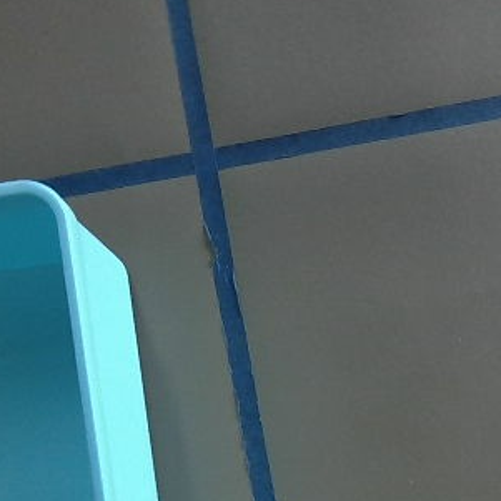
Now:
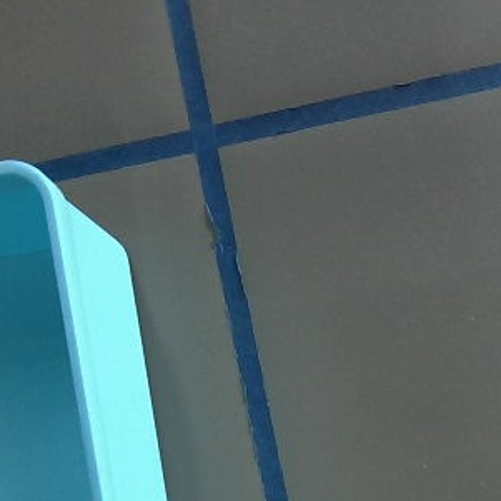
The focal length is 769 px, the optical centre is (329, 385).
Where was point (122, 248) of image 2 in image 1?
[122, 265]
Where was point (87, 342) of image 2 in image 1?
[93, 355]
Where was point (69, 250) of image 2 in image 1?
[79, 266]
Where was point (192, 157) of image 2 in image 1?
[192, 178]
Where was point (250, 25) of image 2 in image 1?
[251, 54]
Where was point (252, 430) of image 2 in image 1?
[244, 444]
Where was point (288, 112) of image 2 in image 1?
[286, 138]
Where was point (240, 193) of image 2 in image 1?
[238, 215]
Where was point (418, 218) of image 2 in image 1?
[409, 243]
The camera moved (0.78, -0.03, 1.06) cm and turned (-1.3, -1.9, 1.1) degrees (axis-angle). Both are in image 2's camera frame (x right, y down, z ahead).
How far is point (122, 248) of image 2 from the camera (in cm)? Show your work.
Same point in image 1: (122, 265)
Lens distortion: small
Corrected for the turn = (122, 265) rotated by (1.3, 1.9, -1.1) degrees = (146, 252)
Shift in x = 146 − 122 = 24 px
Pixels from centre = 146 − 329 = -183 px
Depth = (focal length × move right − pixels from centre × move ahead) ÷ shift = (769 × 0.78 − (-183) × 1.06) ÷ 24 = (599.82 − (-193.98)) ÷ 24 = 793.8 ÷ 24 = 33.1 cm
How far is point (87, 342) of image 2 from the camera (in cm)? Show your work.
Same point in image 1: (93, 355)
Lens distortion: small
Corrected for the turn = (93, 355) rotated by (1.3, 1.9, -1.1) degrees = (120, 342)
Shift in x = 120 − 87 = 33 px
Pixels from centre = 120 − 329 = -209 px
Depth = (focal length × move right − pixels from centre × move ahead) ÷ shift = (769 × 0.78 − (-209) × 1.06) ÷ 33 = (599.82 − (-221.54)) ÷ 33 = 821.36 ÷ 33 = 24.9 cm
